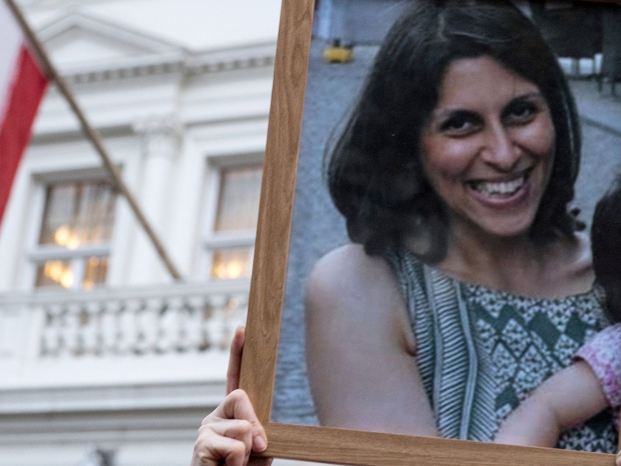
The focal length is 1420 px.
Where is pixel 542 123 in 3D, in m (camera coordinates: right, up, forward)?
(0.48, 0.22, 2.91)

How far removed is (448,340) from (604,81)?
2.00 feet

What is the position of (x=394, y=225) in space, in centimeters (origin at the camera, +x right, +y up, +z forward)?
(17, 2, 291)

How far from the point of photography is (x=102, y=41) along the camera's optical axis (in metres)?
13.6

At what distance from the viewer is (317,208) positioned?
113 inches

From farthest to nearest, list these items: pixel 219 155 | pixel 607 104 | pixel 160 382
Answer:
1. pixel 219 155
2. pixel 160 382
3. pixel 607 104

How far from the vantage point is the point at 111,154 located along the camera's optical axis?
13328mm

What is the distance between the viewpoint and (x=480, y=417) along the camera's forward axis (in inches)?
107

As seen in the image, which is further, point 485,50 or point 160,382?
point 160,382

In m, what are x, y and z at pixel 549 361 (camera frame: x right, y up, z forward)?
(0.47, -0.25, 2.78)

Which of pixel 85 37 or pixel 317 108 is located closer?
pixel 317 108

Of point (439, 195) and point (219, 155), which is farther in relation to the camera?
point (219, 155)

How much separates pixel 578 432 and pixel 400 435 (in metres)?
0.33

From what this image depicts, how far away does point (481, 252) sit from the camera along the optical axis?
2.89 meters

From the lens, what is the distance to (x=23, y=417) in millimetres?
10149

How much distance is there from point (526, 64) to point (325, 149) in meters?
0.45

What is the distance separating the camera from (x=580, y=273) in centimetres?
282

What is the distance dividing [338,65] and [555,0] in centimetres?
46

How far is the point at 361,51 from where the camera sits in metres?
2.95

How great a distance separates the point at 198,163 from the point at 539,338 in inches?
405

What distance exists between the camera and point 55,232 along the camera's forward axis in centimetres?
1366

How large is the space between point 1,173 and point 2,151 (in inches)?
6.1

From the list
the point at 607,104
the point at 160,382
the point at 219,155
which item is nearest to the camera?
the point at 607,104
